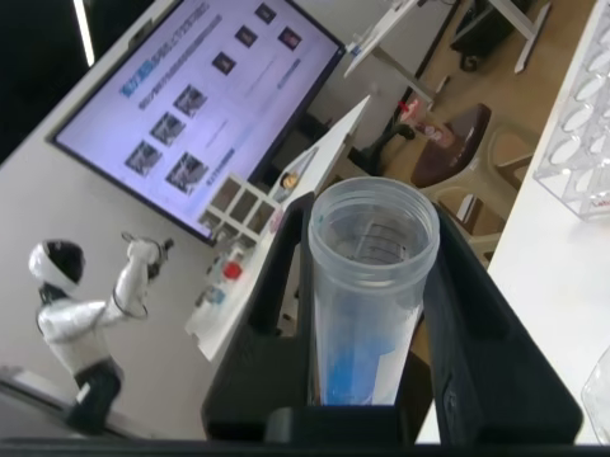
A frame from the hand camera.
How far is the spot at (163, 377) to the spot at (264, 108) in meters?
2.03
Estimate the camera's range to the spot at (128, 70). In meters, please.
2.72
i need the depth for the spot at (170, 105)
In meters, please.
2.78
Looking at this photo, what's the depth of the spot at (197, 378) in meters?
2.97
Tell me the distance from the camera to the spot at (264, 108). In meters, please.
3.01
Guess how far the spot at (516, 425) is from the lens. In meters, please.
0.07
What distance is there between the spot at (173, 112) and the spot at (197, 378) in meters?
1.86
